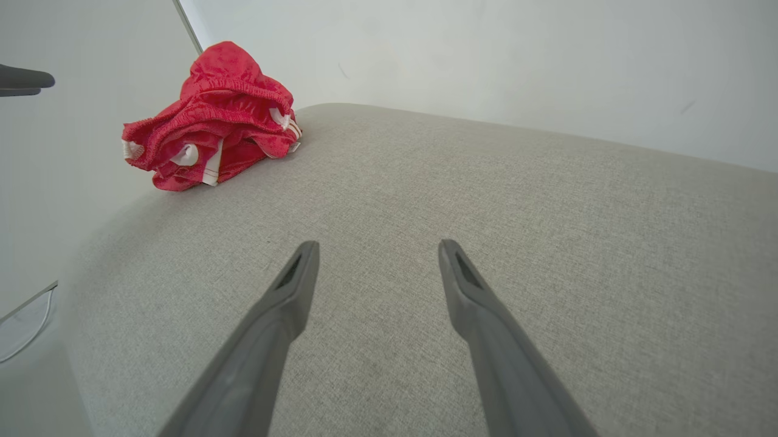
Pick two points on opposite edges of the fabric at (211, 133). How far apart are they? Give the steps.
Physical span ≈ 19.1 cm
Endpoints: (155, 186), (271, 78)
Span in the image = √((271 - 155)² + (186 - 78)²) = 158 px
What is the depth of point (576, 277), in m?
0.17
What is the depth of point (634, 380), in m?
0.13
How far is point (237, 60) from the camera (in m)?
0.32
